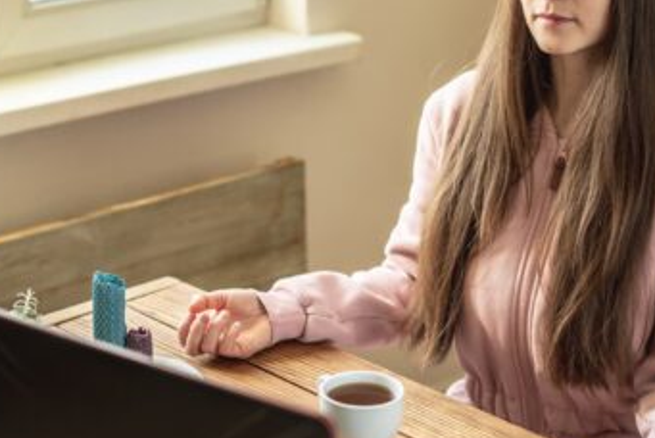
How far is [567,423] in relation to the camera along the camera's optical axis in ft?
6.40

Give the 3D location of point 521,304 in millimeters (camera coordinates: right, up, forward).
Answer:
(235, -104, 1929)

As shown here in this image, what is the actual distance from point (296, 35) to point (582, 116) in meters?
1.19

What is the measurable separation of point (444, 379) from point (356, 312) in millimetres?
1491

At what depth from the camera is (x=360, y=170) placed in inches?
124

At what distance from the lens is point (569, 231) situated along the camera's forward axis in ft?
6.05

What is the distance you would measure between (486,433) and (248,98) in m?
1.33

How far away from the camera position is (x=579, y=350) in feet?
6.04

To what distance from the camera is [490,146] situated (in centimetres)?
195

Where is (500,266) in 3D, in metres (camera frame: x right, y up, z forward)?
(0.21, -0.06, 1.95)

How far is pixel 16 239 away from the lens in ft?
8.41

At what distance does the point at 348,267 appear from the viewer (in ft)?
10.5

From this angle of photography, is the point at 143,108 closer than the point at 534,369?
No

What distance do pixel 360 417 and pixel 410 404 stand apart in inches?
6.8

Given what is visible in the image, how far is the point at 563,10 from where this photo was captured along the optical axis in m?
1.84

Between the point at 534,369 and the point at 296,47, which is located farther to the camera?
the point at 296,47

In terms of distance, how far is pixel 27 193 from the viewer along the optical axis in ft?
8.71

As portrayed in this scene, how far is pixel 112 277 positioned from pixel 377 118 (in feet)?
4.76

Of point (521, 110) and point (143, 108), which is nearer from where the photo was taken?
point (521, 110)

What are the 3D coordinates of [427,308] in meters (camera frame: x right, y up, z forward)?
(0.12, -0.11, 1.99)

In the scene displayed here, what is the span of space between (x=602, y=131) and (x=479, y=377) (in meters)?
0.38
